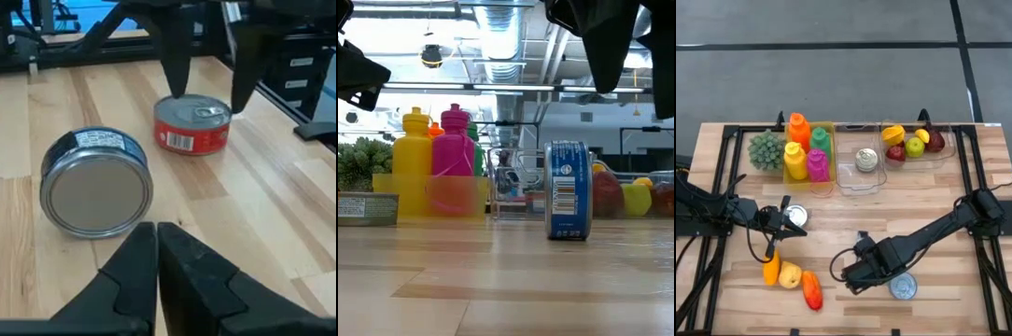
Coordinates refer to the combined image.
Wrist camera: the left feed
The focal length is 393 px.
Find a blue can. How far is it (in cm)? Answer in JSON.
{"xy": [94, 181], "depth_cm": 27.9}
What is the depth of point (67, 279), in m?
0.282
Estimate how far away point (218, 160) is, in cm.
40.8
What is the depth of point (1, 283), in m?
0.279
